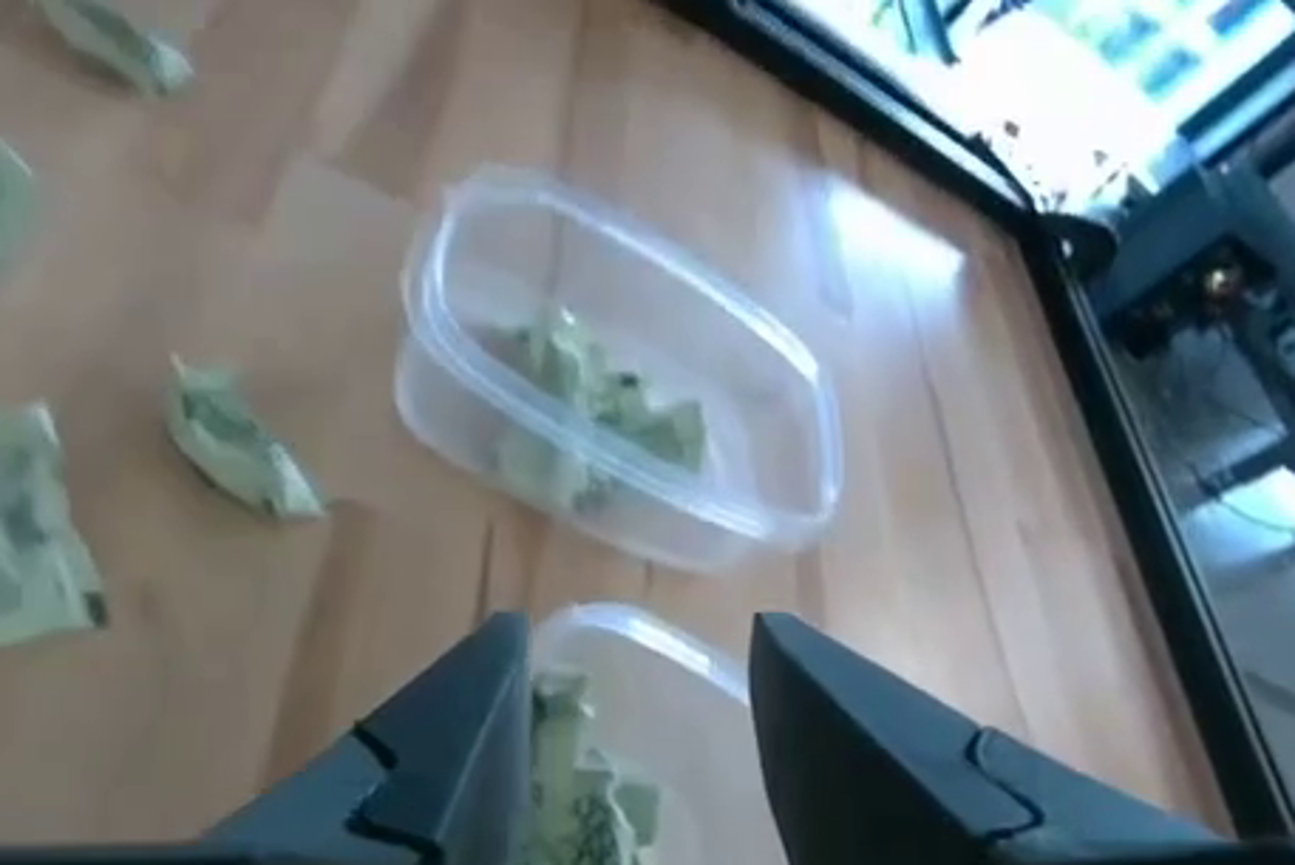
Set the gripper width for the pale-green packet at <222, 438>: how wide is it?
1.9 cm

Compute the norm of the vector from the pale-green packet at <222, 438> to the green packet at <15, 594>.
6.0 cm

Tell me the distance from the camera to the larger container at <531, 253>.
31.9 cm

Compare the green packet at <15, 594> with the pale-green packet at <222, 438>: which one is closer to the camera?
The green packet

